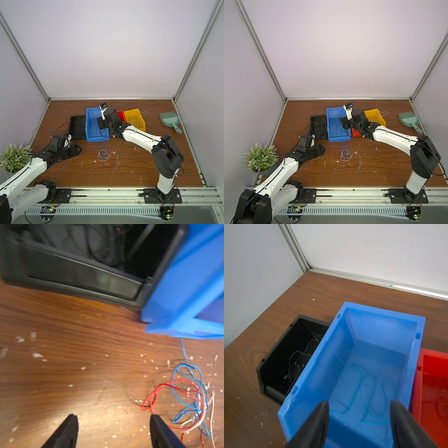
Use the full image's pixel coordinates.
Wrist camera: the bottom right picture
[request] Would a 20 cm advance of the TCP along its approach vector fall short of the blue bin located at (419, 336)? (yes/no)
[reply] no
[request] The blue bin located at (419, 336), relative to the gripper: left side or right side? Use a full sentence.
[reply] The blue bin located at (419, 336) is positioned to the gripper's right.
